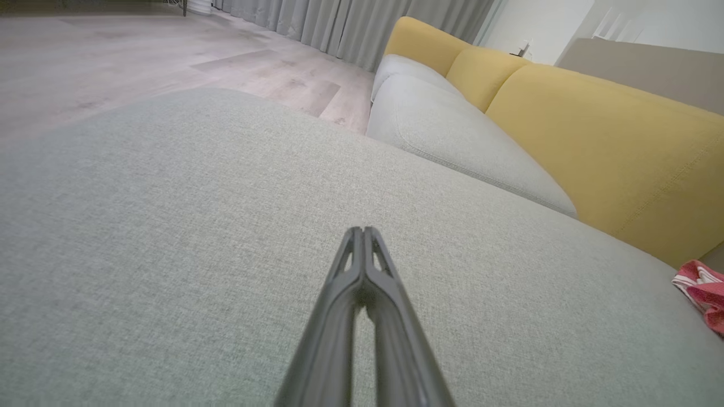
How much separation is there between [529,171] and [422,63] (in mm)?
2259

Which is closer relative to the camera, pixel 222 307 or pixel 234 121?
pixel 222 307

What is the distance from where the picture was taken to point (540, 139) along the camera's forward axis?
3.383 ft

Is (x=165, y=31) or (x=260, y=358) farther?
(x=165, y=31)

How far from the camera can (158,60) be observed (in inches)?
52.75

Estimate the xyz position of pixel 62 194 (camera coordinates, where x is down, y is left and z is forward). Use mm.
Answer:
(-14, 196, 171)

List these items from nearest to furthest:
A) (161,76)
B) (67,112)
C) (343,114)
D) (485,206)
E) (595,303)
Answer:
1. (595,303)
2. (485,206)
3. (67,112)
4. (161,76)
5. (343,114)

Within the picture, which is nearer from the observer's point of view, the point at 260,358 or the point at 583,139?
the point at 260,358

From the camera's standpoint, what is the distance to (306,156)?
1.000 feet

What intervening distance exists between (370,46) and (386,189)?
3.61 m

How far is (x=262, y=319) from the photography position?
157 mm

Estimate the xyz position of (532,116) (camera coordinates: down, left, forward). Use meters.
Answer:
(-0.417, -0.715, 1.135)

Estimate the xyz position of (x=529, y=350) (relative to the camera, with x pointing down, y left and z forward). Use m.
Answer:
(0.101, -0.127, 0.204)

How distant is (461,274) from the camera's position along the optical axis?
239 millimetres

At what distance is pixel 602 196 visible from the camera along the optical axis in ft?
2.33

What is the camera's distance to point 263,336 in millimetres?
150

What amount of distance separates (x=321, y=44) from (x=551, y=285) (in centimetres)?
377.7

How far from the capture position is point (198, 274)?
0.16 metres

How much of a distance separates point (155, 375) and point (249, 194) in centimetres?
13.8

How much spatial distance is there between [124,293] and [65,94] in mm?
1202

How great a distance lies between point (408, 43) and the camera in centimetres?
251.5

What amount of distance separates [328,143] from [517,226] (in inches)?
10.39

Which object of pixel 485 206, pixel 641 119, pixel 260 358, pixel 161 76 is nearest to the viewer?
pixel 260 358
